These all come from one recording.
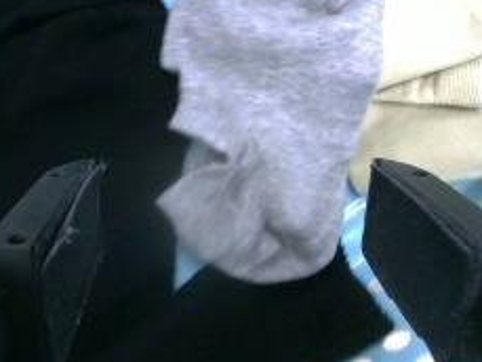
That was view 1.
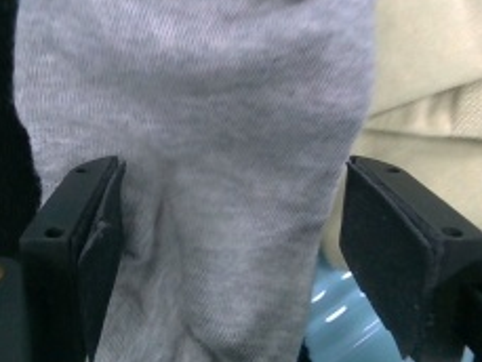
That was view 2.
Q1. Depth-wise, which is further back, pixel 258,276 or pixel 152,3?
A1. Pixel 258,276

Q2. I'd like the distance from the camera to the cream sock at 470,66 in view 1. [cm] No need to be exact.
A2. 19 cm

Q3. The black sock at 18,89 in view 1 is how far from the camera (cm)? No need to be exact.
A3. 15 cm

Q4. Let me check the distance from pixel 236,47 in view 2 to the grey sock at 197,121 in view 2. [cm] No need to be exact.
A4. 2 cm

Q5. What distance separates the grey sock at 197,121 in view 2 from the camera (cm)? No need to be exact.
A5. 11 cm

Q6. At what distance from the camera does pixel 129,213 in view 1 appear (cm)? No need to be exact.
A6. 17 cm

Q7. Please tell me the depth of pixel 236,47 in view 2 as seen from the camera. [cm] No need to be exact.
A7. 10 cm

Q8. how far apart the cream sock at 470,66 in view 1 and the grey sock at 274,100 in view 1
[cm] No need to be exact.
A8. 8 cm

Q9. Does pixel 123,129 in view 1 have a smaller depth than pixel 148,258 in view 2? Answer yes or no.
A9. No

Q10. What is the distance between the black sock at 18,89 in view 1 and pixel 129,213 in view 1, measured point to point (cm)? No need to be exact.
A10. 6 cm

